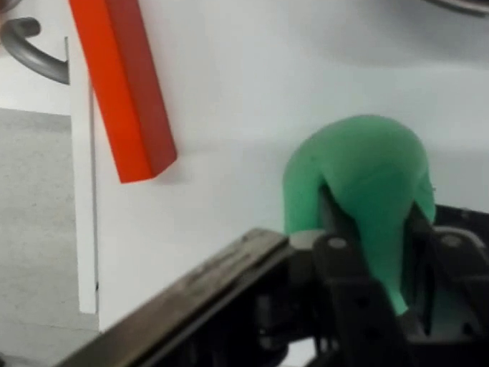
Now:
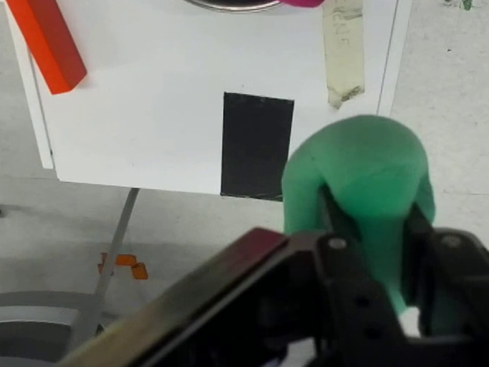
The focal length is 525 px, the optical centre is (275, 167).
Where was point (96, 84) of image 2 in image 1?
[186, 178]
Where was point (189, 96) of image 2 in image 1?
hidden
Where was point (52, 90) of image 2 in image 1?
[122, 176]
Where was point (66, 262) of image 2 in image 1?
out of view
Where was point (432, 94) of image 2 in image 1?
out of view
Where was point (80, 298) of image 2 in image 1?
out of view
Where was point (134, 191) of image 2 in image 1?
hidden
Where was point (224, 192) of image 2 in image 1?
out of view
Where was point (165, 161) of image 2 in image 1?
hidden
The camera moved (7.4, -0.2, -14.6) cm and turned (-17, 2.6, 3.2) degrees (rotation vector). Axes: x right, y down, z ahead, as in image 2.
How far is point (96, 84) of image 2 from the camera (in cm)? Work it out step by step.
In image 1: (186, 178)
Lens distortion: small
Corrected for the turn = (186, 178) rotated by (17, -2.6, -3.2) degrees = (154, 24)
Parallax in y = 24 − 84 = -60 px
Pixels from centre = 24 − 167 = -143 px
Depth = (focal length × move down − pixels from centre × move ahead) / parallax = (525 × (-0.2) − (-143) × (-14.6)) / (-60) = (-105 − 2087.8) / (-60) = -2192.8 / (-60) = 36.5 cm
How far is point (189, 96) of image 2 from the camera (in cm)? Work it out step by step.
In image 1: hidden, so can't triangulate
Estimated depth ≈ 35.9 cm
